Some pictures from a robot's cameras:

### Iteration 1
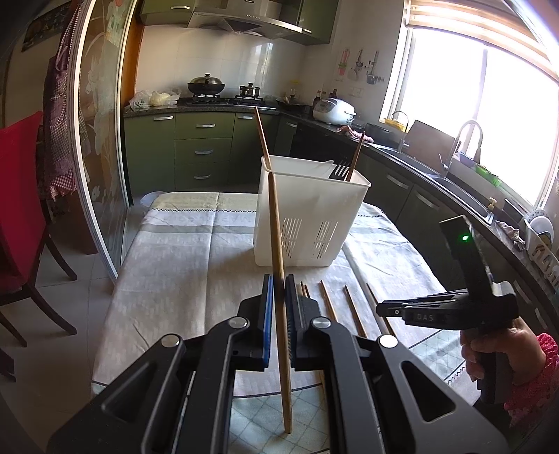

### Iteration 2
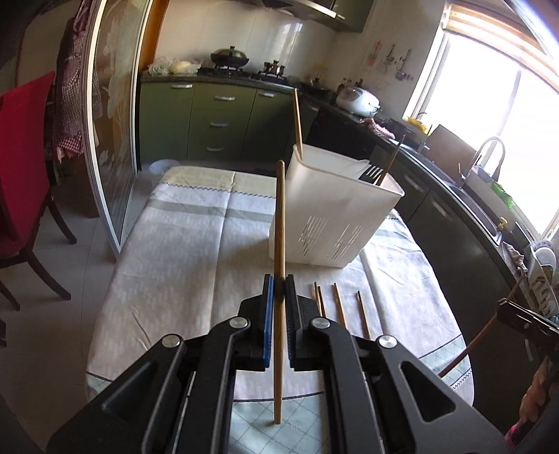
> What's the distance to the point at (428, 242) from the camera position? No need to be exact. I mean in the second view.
0.78 meters
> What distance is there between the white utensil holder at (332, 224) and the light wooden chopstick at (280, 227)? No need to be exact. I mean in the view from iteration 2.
0.14 meters
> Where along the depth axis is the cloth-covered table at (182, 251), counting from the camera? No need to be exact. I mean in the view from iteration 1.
0.32 meters
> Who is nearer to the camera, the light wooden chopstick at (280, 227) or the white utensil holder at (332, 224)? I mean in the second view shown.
the light wooden chopstick
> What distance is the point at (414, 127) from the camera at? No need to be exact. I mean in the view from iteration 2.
1.23 meters
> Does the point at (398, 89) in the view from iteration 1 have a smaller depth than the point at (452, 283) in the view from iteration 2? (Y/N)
N
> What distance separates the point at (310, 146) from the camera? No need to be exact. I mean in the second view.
0.25 meters
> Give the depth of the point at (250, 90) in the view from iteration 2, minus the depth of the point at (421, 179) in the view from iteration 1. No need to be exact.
0.59 meters
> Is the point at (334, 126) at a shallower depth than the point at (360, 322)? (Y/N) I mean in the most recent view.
N
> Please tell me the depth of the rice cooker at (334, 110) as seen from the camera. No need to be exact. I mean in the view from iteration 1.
1.36 meters
